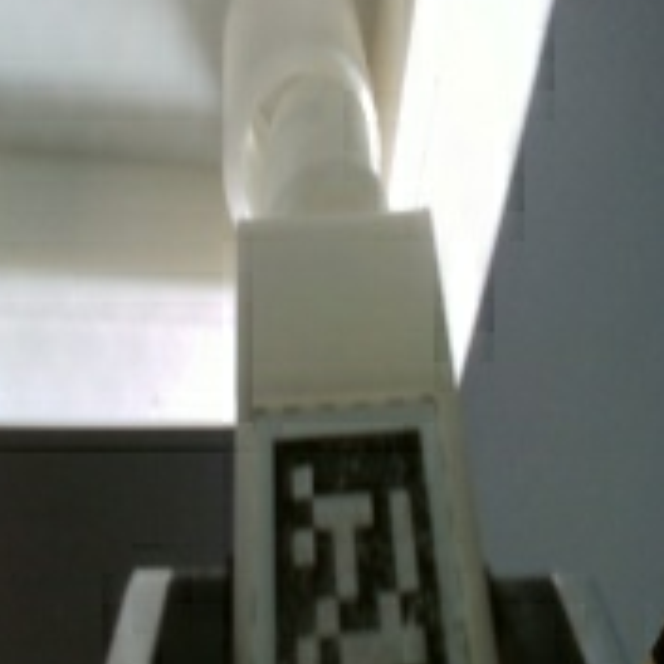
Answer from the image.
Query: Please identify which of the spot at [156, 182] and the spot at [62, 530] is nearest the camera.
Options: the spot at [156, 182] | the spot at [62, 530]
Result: the spot at [156, 182]
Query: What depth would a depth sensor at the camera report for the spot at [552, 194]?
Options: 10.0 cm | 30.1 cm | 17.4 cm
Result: 17.4 cm
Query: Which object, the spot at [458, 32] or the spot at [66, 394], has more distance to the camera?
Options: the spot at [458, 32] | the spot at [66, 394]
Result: the spot at [66, 394]
